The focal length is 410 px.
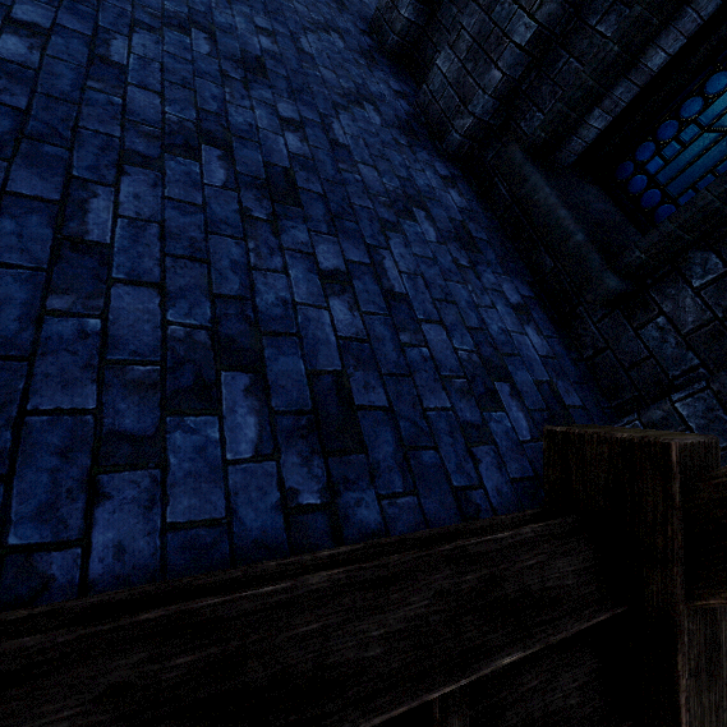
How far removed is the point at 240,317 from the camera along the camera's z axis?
5.66 feet

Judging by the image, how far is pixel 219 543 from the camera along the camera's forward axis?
4.03 ft

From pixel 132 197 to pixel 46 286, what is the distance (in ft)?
2.08

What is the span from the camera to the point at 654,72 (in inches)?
109

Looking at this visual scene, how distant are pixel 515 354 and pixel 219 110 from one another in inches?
95.3

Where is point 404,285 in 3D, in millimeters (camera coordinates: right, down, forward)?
(241, -465, 2433)

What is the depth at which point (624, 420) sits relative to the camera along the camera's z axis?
8.16 feet

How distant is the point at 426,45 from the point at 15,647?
19.5 feet

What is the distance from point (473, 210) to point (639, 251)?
57.5 inches

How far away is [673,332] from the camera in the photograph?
2.52 metres

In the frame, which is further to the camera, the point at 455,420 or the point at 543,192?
the point at 543,192

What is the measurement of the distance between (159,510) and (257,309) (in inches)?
35.8

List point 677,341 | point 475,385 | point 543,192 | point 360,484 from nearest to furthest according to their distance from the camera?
1. point 360,484
2. point 475,385
3. point 677,341
4. point 543,192

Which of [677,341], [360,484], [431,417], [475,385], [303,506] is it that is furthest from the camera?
[677,341]

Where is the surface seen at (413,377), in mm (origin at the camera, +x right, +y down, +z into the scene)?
(244, 68, 2032)

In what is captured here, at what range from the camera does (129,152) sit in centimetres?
195

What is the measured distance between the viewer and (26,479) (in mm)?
1082

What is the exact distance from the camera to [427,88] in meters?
4.17

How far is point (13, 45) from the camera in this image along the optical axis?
77.4 inches

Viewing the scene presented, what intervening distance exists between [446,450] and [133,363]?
1.33 meters

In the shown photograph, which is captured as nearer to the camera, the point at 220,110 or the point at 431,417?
the point at 431,417

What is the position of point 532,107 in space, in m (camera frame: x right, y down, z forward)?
(1.41, -2.14, 3.44)

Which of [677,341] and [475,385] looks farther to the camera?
[677,341]
